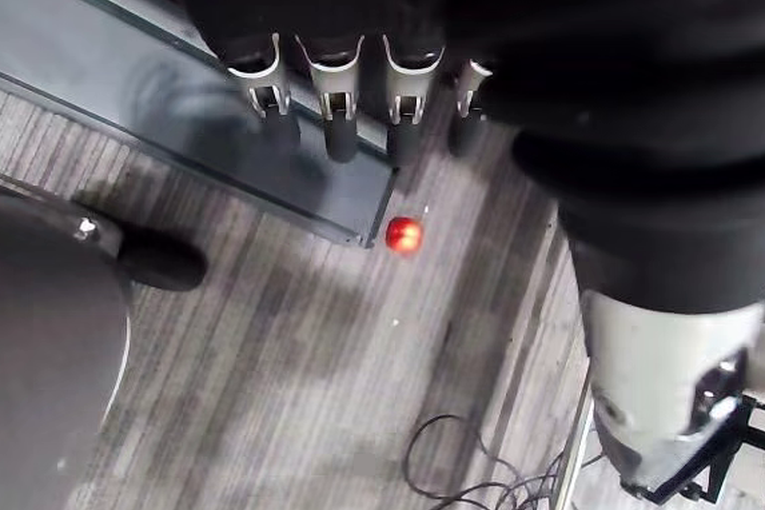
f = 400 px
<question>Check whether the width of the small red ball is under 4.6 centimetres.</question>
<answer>No.</answer>
